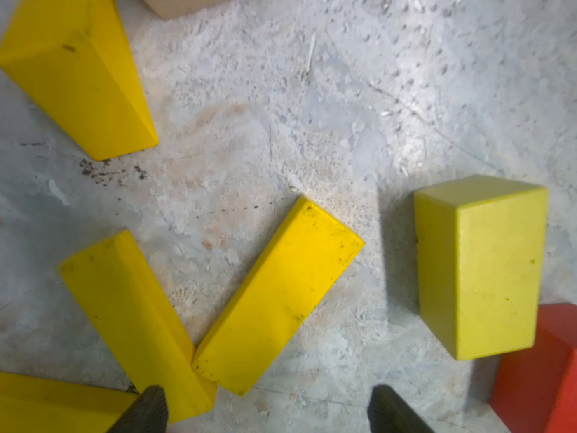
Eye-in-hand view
Q1. If a tool must reach the yellow bar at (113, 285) from the side facing the yellow block at (311, 249), is that right or left, from the camera's view?
A1. Right

Q2. Someone behind the camera has a finger on the yellow block at (311, 249). Should I tell them to slide it left or right to reach the yellow bar?
A2. Left

